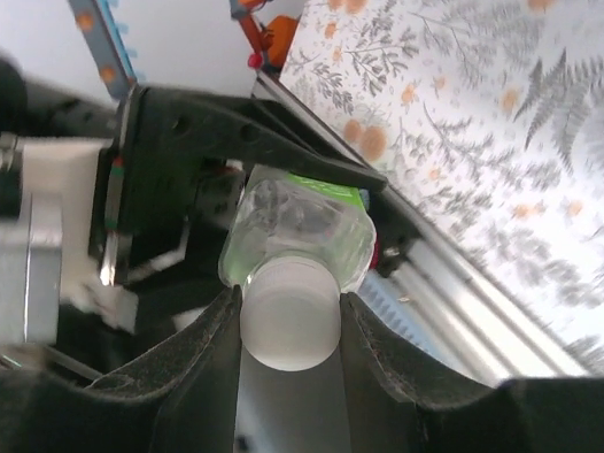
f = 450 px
Point to a white bottle cap, then give the depth in inches. If something is missing from the image, reply "n/a".
=> 289,322, 5 in
